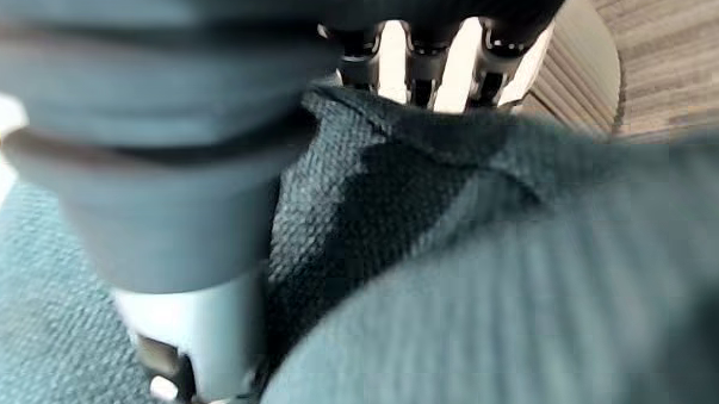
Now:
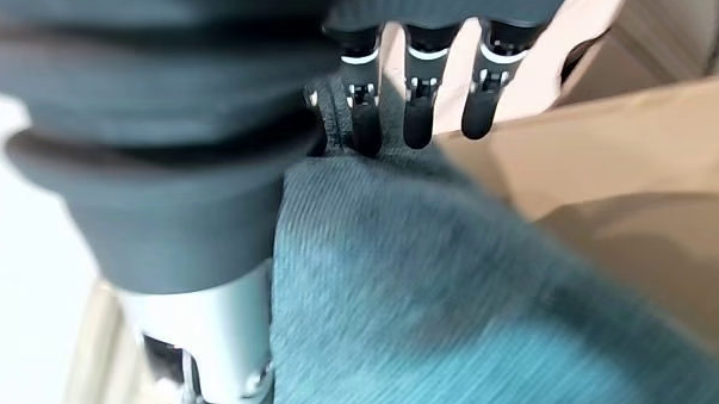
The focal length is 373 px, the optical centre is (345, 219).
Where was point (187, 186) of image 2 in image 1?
on the gripper
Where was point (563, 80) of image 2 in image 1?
hidden
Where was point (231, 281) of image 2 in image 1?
on the gripper
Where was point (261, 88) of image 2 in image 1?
on the gripper
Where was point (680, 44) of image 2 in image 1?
[591, 106]
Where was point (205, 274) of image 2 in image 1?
on the gripper
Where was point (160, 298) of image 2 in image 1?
on the gripper
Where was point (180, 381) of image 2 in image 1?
on the gripper
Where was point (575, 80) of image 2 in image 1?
hidden
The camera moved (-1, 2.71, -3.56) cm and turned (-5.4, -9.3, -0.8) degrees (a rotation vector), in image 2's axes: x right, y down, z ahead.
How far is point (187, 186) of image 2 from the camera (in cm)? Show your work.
Same point in image 1: it moves with the camera, so can't triangulate
Depth by eye ≈ 5.0 cm
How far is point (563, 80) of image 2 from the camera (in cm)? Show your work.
Same point in image 1: hidden, so can't triangulate
Depth by eye ≈ 44.1 cm
